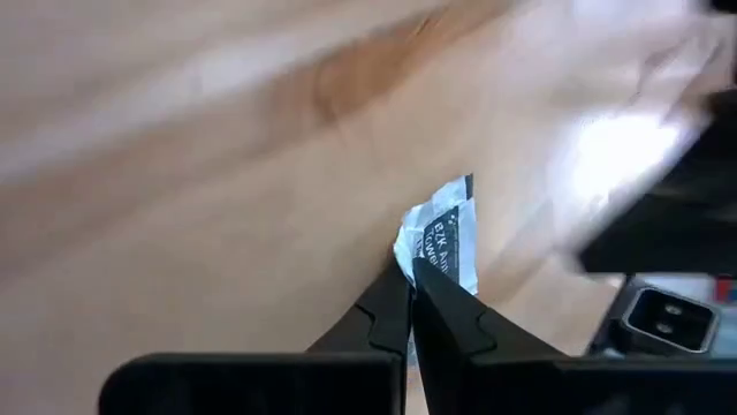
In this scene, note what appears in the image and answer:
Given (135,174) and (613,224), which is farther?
(613,224)

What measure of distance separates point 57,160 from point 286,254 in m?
0.043

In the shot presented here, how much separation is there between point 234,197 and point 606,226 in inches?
5.00

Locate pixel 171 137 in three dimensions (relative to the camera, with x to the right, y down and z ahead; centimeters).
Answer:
(-3.5, -1.3, 6.5)

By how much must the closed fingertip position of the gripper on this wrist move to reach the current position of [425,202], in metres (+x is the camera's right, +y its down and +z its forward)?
(0.006, -0.022, 0.002)

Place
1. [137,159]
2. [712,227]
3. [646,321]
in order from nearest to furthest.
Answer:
[137,159], [712,227], [646,321]

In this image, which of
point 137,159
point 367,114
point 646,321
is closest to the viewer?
point 137,159

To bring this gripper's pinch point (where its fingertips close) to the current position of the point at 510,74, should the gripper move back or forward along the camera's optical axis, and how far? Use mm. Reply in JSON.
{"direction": "forward", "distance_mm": 20}

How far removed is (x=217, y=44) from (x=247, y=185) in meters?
0.026

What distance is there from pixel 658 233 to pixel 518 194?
47 mm

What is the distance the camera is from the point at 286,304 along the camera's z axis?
0.086 metres

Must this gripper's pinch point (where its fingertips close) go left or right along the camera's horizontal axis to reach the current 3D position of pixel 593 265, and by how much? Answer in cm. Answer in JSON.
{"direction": "right", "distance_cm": 6.9}

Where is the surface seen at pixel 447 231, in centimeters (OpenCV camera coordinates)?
(2.5, 0.7, 12.1)

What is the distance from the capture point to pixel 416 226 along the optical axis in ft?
0.363

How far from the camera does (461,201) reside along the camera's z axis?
0.405 ft

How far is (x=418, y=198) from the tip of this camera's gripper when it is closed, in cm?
2.3

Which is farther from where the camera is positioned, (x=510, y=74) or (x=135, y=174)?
(x=510, y=74)

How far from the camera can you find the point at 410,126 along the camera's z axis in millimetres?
102

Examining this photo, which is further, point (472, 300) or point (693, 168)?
point (693, 168)

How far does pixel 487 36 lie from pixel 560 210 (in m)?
0.096

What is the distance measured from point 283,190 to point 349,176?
1.8 cm

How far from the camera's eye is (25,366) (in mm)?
57

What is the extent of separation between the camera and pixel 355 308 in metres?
0.072

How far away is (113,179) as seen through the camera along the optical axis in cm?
6.0

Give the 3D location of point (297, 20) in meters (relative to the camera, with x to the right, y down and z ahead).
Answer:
(-0.015, -0.039, 0.076)

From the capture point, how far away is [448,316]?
68 mm

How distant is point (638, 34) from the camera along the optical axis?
207 mm
